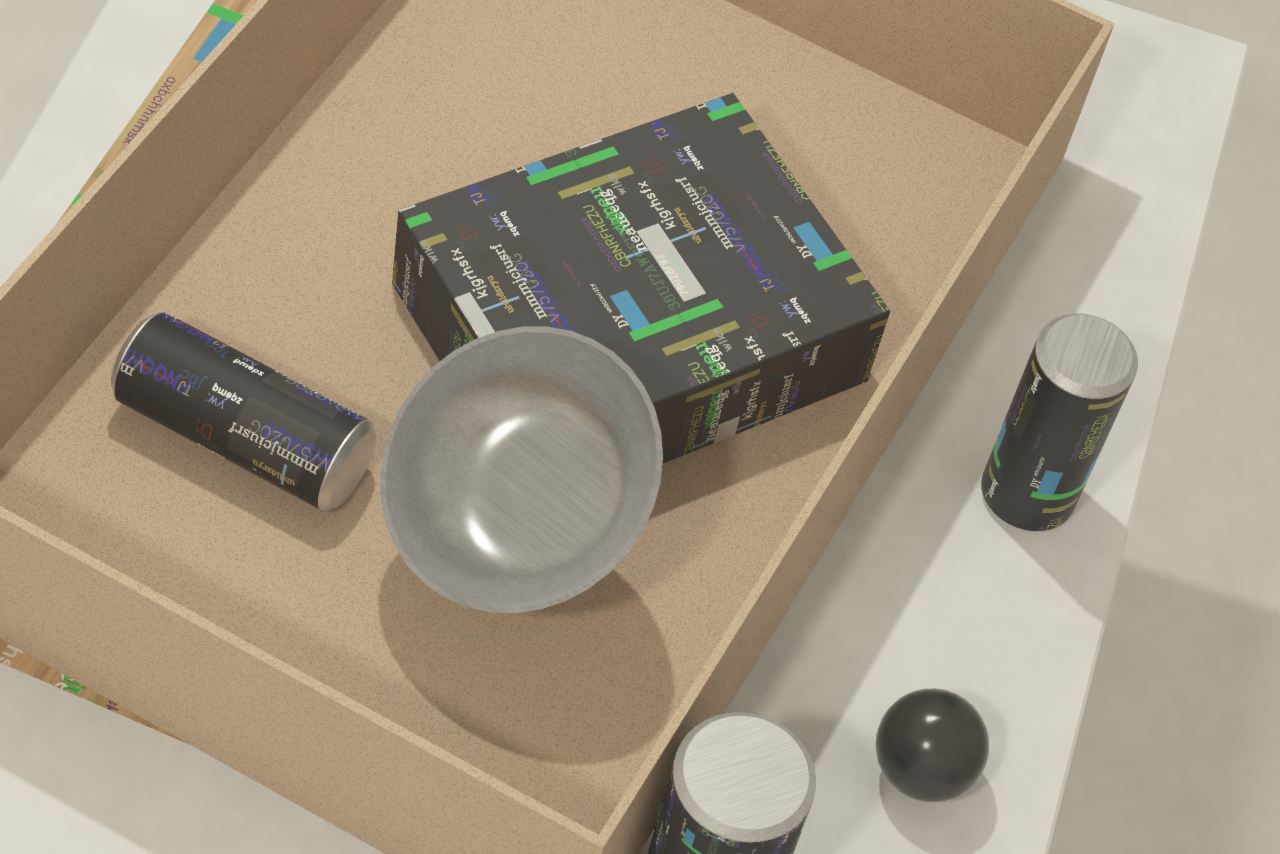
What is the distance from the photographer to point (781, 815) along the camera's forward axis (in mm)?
1288

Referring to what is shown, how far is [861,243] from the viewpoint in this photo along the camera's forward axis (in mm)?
1638

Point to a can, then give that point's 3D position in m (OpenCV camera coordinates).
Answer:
(1058, 421), at (0.214, -0.003, 1.456)

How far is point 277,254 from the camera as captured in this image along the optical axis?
158.2 centimetres

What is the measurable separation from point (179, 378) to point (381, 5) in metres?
0.332

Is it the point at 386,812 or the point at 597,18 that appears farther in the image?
the point at 597,18

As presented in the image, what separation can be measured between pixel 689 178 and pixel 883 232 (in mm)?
142

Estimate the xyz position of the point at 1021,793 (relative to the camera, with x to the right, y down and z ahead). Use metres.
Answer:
(0.194, 0.186, 1.450)

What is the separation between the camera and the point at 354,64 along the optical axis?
1.668 metres

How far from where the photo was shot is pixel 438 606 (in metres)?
1.466

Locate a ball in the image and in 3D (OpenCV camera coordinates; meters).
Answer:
[932,745], at (0.143, 0.156, 1.399)

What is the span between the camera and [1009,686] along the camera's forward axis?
1.486 m

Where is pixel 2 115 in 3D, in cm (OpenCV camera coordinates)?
(-53.7, -26.2, 240.3)

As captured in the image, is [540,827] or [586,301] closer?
[540,827]

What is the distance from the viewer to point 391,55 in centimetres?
167.5

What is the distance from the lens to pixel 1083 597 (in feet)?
4.997

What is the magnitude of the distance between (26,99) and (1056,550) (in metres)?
1.201

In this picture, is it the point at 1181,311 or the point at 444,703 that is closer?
the point at 444,703

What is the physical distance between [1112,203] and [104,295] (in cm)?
59.1
